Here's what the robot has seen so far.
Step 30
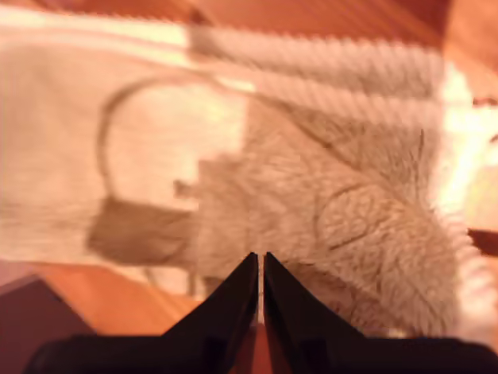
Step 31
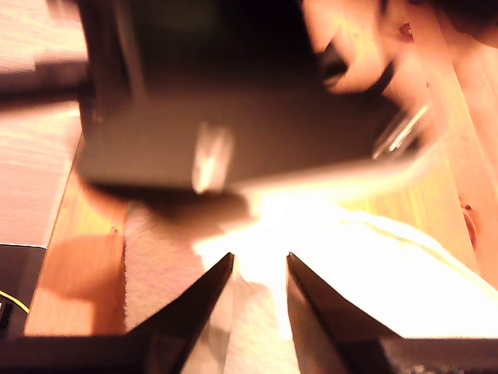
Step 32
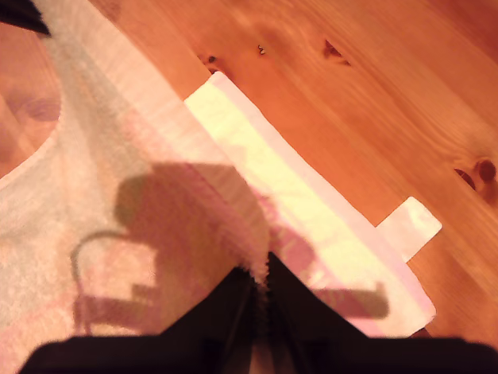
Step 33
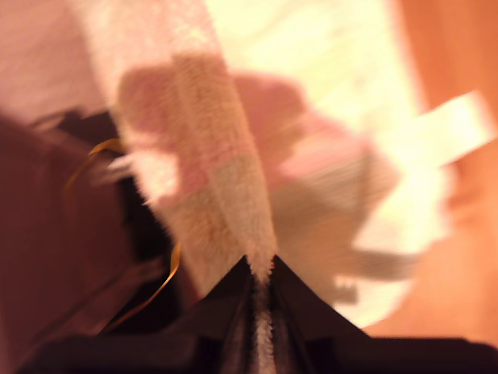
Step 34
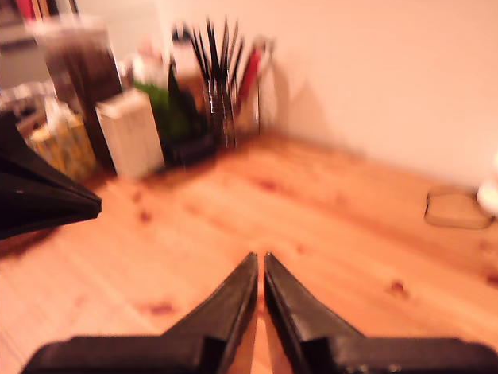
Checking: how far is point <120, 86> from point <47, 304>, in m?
roughly 0.468 meters

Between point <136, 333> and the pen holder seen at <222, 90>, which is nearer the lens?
Point <136, 333> is closest.

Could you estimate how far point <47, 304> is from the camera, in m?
Looks like 0.514 meters.

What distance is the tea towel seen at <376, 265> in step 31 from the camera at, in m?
Roughly 0.275 meters.

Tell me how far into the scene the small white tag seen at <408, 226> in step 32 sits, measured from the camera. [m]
0.242 meters from the camera.

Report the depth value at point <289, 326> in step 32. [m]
0.084 meters or so.

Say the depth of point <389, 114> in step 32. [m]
Somewhere near 0.268 meters.

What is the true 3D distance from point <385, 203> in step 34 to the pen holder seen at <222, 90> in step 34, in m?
approx 0.428 meters

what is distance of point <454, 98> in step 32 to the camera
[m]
It's about 0.272 meters away.

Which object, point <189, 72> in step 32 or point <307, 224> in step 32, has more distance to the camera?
Point <189, 72> in step 32 is the more distant one.

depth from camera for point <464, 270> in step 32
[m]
It's 0.234 meters away.

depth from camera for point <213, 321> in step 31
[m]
Maybe 0.094 meters.

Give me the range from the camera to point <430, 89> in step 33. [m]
0.199 meters.

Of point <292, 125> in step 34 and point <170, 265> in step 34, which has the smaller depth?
Point <170, 265> in step 34, by the look of it.

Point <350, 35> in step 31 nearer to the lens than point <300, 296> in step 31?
no

